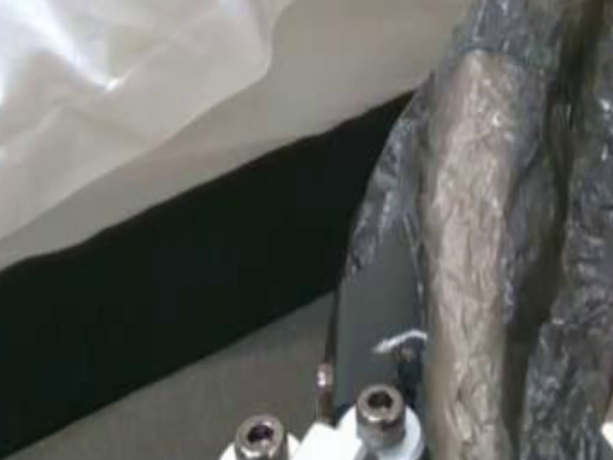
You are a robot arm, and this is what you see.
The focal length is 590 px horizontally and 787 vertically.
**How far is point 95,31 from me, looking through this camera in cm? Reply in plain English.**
Seen from the camera, point 95,31 lies at a depth of 25.5 centimetres.

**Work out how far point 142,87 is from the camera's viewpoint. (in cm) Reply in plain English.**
As far as I can tell, point 142,87 is 27.5 centimetres from the camera.

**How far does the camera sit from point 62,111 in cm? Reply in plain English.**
From the viewpoint of this photo, point 62,111 is 26.5 centimetres away.

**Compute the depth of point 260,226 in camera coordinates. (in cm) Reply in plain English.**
The depth at point 260,226 is 42.0 centimetres.

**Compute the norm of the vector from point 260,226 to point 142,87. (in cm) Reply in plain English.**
Taking depth into account, point 260,226 and point 142,87 are 15.8 centimetres apart.

